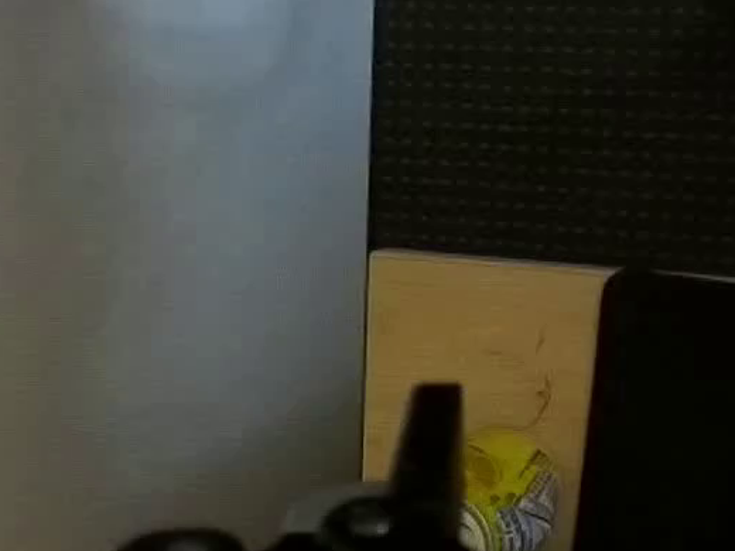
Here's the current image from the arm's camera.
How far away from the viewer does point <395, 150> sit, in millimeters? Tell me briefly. The z-distance from the camera to point <395, 150> is 1540 millimeters.
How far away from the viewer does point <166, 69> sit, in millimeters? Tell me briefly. The z-distance from the camera to point <166, 69> is 1114 millimeters.
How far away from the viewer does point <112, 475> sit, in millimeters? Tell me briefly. The z-distance from the camera to point <112, 475> is 1062 millimeters.
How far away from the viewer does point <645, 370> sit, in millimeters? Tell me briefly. The z-distance from the camera to point <645, 370> is 567 millimeters.
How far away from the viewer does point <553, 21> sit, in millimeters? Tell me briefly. The z-distance from the camera to point <553, 21> is 1420 millimeters.
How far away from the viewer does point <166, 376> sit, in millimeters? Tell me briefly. The z-distance from the camera to point <166, 376> is 1133 millimeters.
